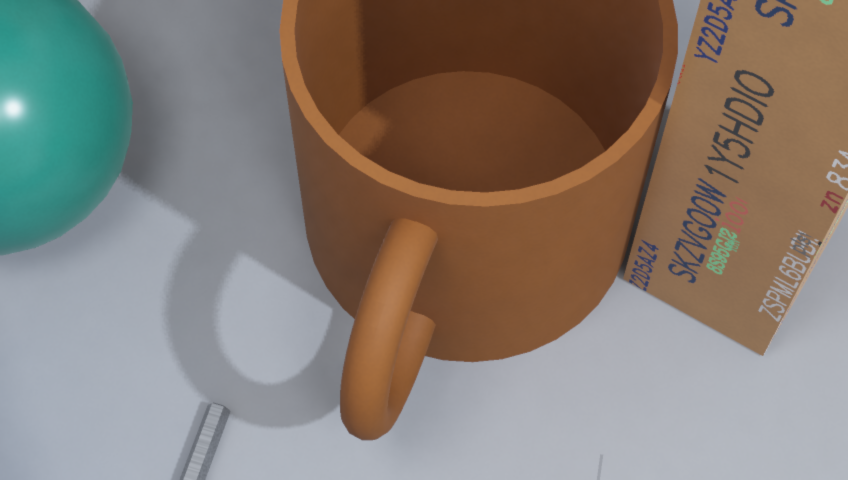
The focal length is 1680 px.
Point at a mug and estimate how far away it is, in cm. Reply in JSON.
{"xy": [470, 133], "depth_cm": 42.1}
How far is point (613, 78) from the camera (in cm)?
39.2
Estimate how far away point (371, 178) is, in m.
0.326
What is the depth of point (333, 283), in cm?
39.8
